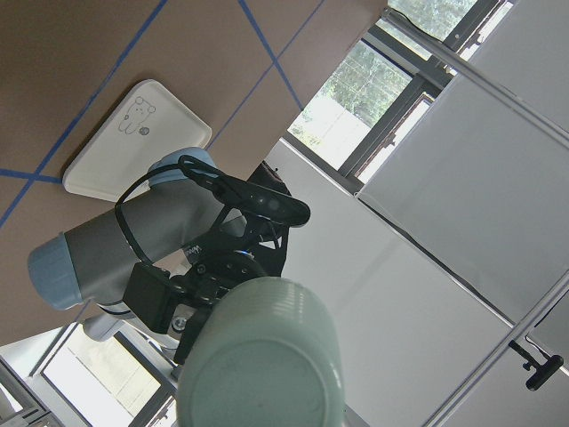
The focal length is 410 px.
depth of the surface at 4,306
Measure in centimetres.
74.6

How far into the scene is the surface at 242,203, counting from the camera? Measure in centimetres.
37.1

How much farther from the viewer is the surface at 489,249 than the surface at 2,119? Measure in centimetres.
177.3

If I'm looking through this camera, how far away is the surface at 410,146? Measure in centimetres.
231.3

Tell me the depth offset from the surface at 260,127 to the surface at 498,189. Measure in centimetres.
107.9

